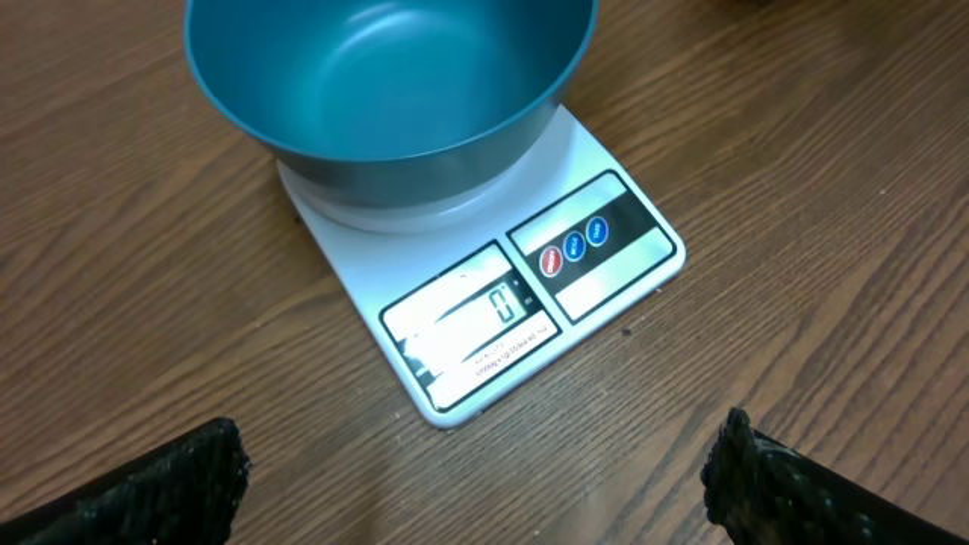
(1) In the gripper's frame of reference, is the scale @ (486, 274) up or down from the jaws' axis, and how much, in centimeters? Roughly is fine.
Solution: 3 centimeters down.
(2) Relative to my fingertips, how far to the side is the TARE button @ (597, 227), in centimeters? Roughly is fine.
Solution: 6 centimeters right.
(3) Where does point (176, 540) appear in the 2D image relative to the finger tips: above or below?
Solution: Below.
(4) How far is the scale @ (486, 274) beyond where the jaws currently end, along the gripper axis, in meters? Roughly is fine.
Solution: About 0.14 meters.
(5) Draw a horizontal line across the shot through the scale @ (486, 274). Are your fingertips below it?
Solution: Yes.
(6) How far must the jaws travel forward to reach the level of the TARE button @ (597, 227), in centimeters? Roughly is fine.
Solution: About 16 centimeters.
